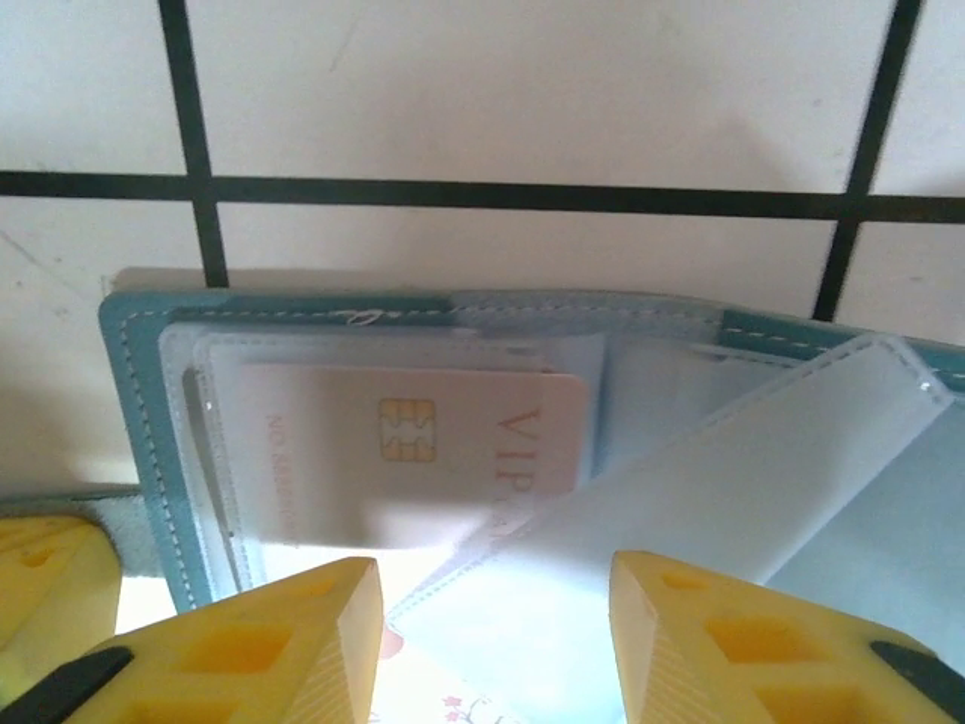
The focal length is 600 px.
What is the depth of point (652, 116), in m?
0.085
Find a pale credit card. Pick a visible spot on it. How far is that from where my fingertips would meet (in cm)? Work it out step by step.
Where the fingertips would meet: at (495, 588), depth ≈ 9.3 cm
Pale credit card: at (407, 445), depth ≈ 9.6 cm
Ahead = object depth - fingertip depth = 9.6 - 9.3 = 0.3 cm
Right of the fingertips ≈ -1.4 cm
Down from the fingertips ≈ -2.2 cm
Total distance = sqrt(ahead^2 + right^2 + down^2) = sqrt(0.3^2 + (-1.4)^2 + (-2.2)^2) = 2.6 cm
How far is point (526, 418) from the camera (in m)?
0.093
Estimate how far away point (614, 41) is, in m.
0.081
